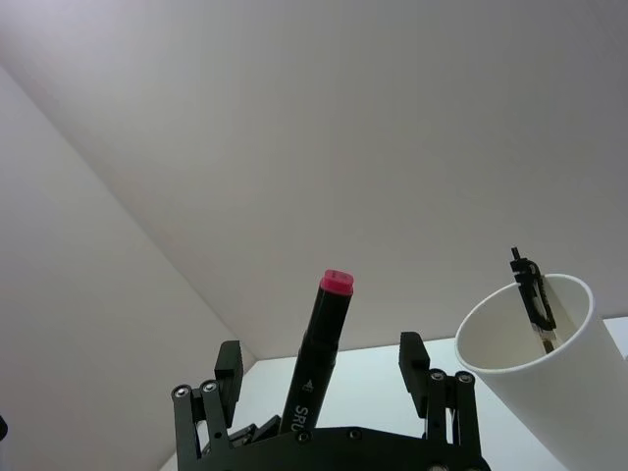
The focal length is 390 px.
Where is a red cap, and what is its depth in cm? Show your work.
Location: (337, 282)
Endpoints: (322, 278), (352, 286)
Apparent span = sqrt((352 - 322)**2 + (286 - 278)**2) = 31 px
Real span ~ 1.2 cm
Depth = focal length * real span / apparent span = 390 * 1.2 / 31 = 15.1 cm
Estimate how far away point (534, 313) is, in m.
0.259
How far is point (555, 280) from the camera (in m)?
0.256
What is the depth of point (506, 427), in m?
0.328
